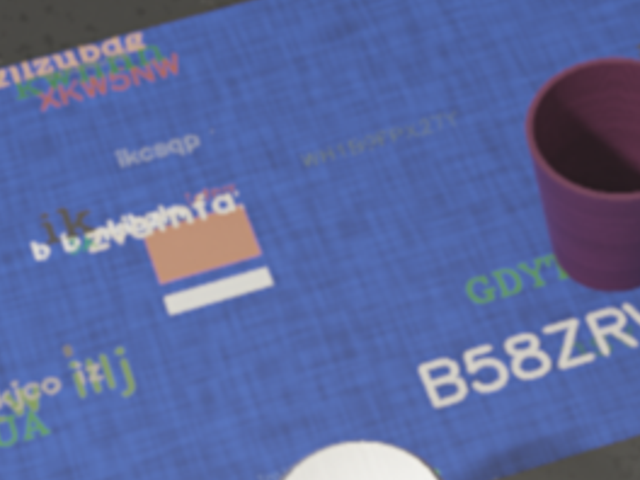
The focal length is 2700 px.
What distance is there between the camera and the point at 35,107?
131.3 cm

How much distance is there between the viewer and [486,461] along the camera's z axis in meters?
1.176

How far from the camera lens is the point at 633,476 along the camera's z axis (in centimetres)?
116.8

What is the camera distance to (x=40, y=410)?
3.959 ft

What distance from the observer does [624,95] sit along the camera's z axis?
121.2 centimetres

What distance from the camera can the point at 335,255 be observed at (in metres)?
1.249

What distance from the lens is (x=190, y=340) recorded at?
1225mm

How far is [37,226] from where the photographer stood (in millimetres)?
1269
